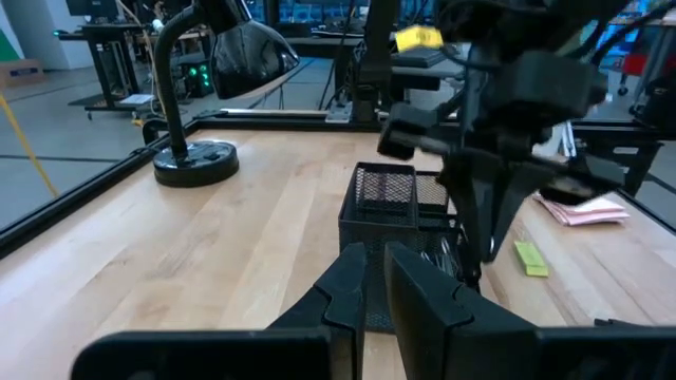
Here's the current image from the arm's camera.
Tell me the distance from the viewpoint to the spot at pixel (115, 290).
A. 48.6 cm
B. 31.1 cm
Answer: B.
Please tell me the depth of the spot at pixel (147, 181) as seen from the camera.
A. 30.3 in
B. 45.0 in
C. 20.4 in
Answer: C.
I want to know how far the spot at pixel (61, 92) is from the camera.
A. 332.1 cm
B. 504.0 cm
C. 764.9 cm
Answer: B.
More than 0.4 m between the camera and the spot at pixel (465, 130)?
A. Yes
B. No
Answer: B.
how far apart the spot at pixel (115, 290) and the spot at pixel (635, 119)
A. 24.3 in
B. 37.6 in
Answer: B.
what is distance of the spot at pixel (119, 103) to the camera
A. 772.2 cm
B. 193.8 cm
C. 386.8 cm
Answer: C.
